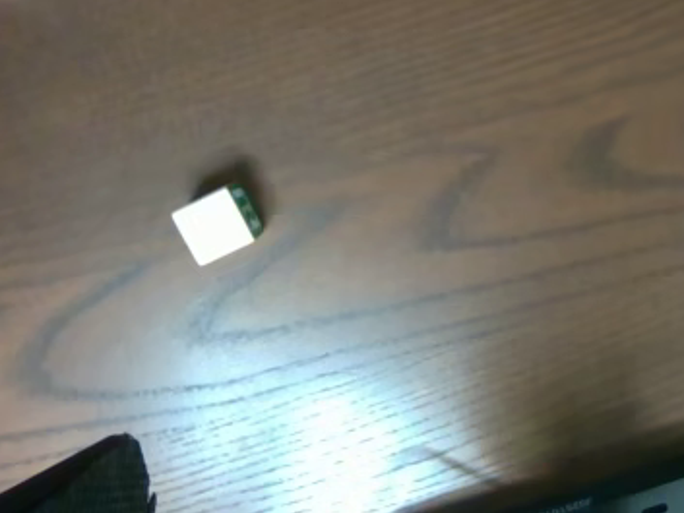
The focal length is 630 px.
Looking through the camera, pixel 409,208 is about 0.342 m away.
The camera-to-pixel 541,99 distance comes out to 0.324 m.
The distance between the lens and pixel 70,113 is 0.347 m.
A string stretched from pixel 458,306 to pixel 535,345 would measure 0.051 m.
